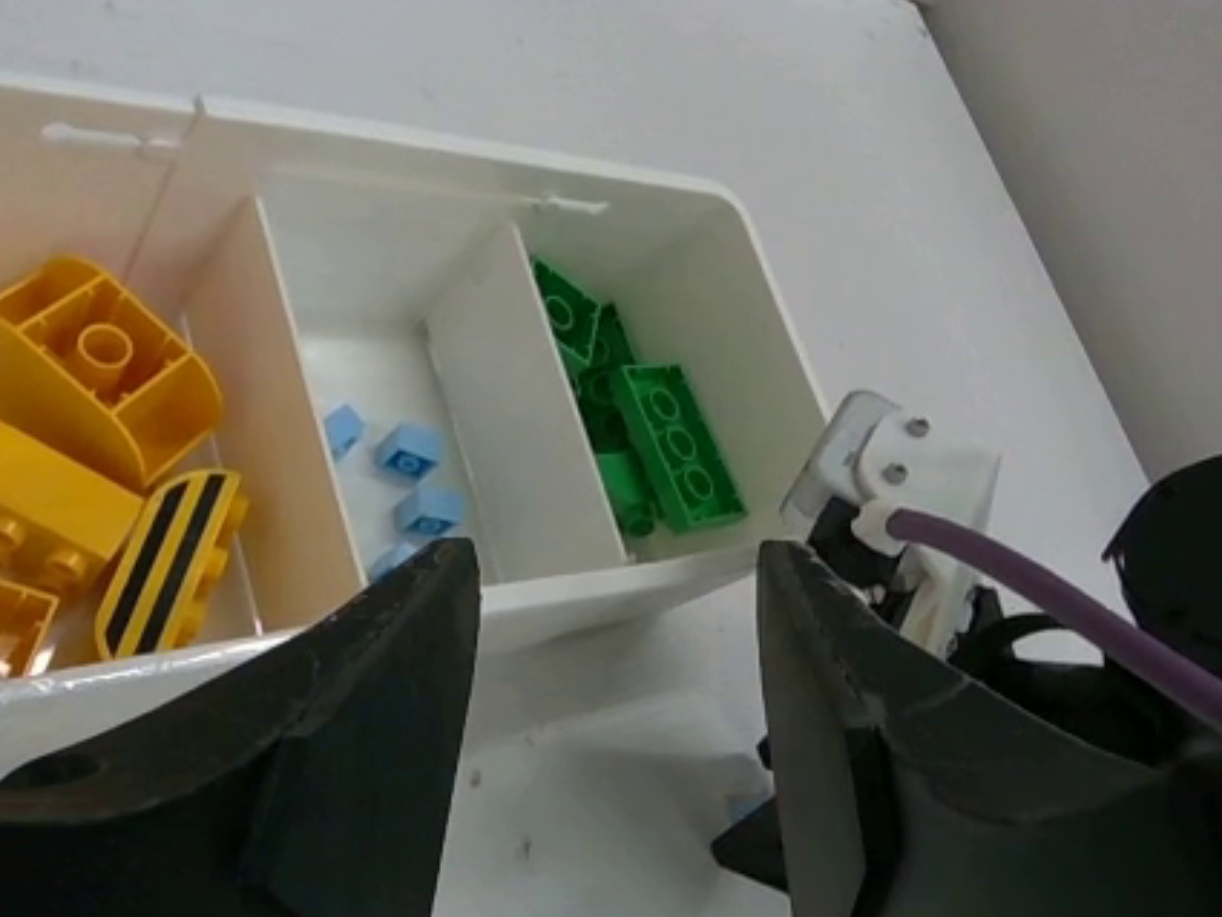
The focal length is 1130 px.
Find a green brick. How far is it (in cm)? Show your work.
Location: (665, 426)
Endpoints: (641, 366), (709, 525)
Size in pixels = √((709 - 641)² + (525 - 366)²) = 173 px
True size ≈ 6.4 cm
Depth = focal length · true size / size in pixels = 1130 · 6.4 / 173 = 41.8 cm
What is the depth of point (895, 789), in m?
0.072
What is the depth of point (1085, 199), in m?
0.842
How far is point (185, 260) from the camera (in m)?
0.325
